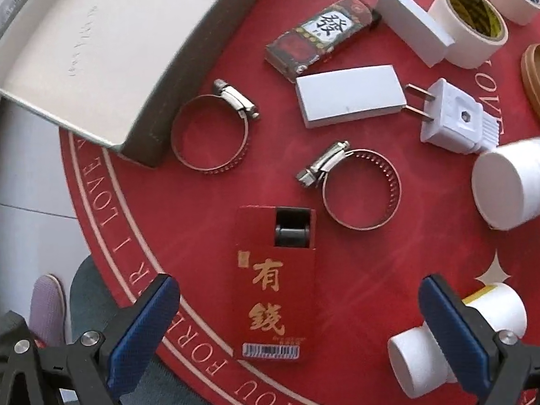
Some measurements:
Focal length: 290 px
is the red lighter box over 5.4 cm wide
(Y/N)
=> N.
